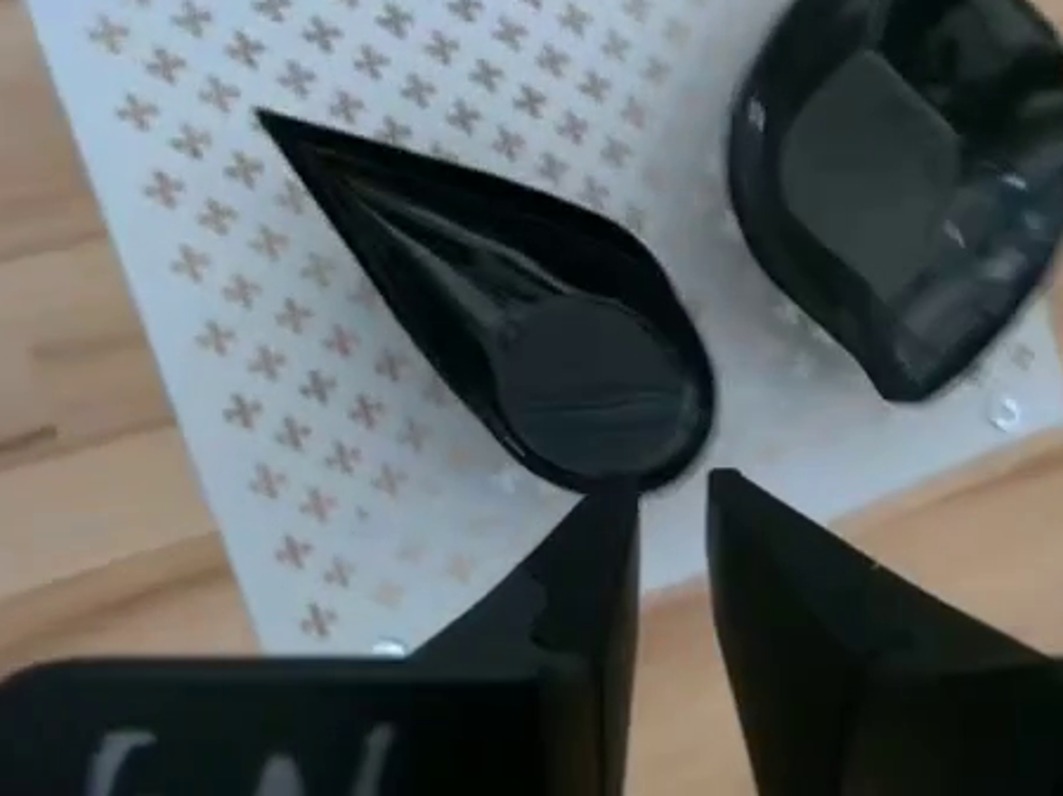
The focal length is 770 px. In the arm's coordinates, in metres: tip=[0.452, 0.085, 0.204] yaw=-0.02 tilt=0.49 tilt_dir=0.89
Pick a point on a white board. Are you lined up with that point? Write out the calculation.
White board: at (199, 301)
Where the gripper would land: (573, 477)
Error right in the picture ≈ -0.076 m
Error up in the picture ≈ 0.036 m
Picture right, in the arm's axes = (cos(yaw), sin(yaw)) = (cos(-0.02), sin(-0.02)) = (1.000, -0.020)
Picture up, in the arm's axes = (-sin(yaw), cos(yaw)) = (0.020, 1.000)
Move = error right × picture right + error up × picture up = -0.076 × (1.000, -0.020) + 0.036 × (0.020, 1.000) = (-0.075, 0.038) m
Goal = tip + move = (0.452, 0.085) + (-0.075, 0.038) = (0.377, 0.123) m
Length of the move = √((-0.075)² + 0.038²) = 0.084 m
Lined up (within 0.02 m)? 0.084 ≥ 0.02, so no
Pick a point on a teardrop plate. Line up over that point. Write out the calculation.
Teardrop plate: at (530, 334)
Where the gripper would land: (573, 477)
Error right in the picture ≈ -0.011 m
Error up in the picture ≈ 0.030 m
Picture right, in the arm's axes = (cos(yaw), sin(yaw)) = (cos(-0.02), sin(-0.02)) = (1.000, -0.020)
Picture up, in the arm's axes = (-sin(yaw), cos(yaw)) = (0.020, 1.000)
Move = error right × picture right + error up × picture up = -0.011 × (1.000, -0.020) + 0.030 × (0.020, 1.000) = (-0.010, 0.030) m
Goal = tip + move = (0.452, 0.085) + (-0.010, 0.030) = (0.442, 0.115) m
Length of the move = √((-0.010)² + 0.030²) = 0.032 m
Already lined up (within 0.02 m)? 0.032 ≥ 0.02, so no
